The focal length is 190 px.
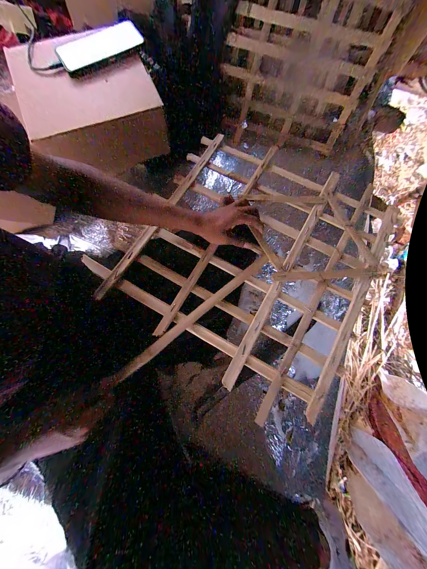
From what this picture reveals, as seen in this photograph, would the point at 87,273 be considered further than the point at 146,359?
Yes

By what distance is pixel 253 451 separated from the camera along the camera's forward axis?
41.7 centimetres

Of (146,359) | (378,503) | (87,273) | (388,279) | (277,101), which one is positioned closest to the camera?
(146,359)

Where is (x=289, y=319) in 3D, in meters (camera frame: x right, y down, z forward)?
(0.187, 0.087, 0.465)

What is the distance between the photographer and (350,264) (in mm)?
379

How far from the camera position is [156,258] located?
1.279ft

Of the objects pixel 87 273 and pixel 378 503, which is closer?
pixel 87 273

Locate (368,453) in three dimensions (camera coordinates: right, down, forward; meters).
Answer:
(0.614, 0.673, 0.747)

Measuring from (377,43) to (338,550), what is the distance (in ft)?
3.774

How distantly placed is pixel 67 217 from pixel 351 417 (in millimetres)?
1355

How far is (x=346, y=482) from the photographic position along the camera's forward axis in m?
0.836

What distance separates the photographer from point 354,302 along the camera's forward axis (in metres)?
0.355

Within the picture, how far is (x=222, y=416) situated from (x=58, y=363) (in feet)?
1.152

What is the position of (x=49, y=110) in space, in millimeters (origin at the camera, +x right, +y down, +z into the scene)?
(-378, -400, 432)

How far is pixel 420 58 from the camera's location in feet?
1.918

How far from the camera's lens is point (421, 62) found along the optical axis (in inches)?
23.29

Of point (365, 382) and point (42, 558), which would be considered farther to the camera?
point (365, 382)

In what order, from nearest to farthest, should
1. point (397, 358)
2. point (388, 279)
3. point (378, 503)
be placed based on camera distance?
point (378, 503) → point (397, 358) → point (388, 279)

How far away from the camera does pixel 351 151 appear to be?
57.4cm

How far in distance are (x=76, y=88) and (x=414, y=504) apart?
142.6 cm

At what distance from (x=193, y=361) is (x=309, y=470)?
13.67 inches

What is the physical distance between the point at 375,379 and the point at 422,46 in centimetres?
121.0

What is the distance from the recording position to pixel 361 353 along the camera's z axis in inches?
37.15
